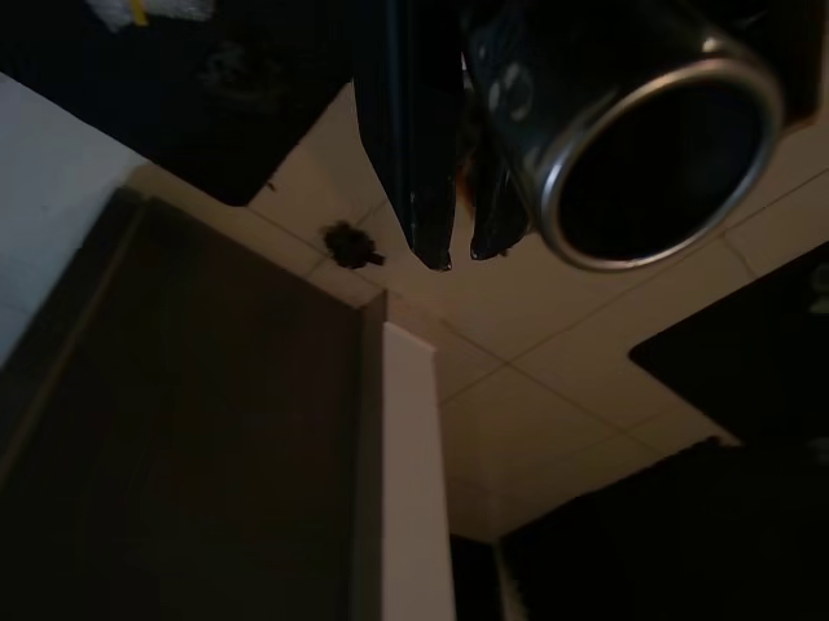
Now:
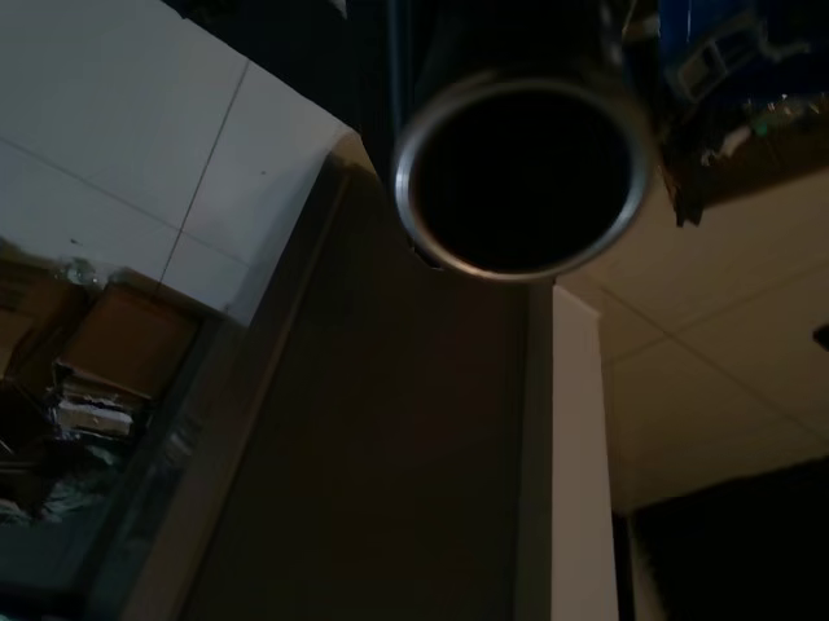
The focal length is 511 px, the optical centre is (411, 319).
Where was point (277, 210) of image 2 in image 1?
[67, 250]
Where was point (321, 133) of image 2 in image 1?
[110, 166]
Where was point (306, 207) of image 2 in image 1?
[84, 246]
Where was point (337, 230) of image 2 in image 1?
[126, 272]
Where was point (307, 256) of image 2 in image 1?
[83, 303]
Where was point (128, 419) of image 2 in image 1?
out of view
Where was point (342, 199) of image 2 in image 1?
[135, 237]
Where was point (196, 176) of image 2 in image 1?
out of view
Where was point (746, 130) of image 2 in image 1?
hidden
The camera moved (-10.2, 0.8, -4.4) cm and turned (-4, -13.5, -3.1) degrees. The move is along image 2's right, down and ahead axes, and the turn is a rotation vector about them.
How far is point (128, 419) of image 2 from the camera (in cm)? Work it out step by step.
Match in image 1: out of view, so can't triangulate
Depth: about 119.6 cm
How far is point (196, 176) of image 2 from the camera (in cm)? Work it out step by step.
Match in image 1: out of view, so can't triangulate
Depth: about 101.6 cm
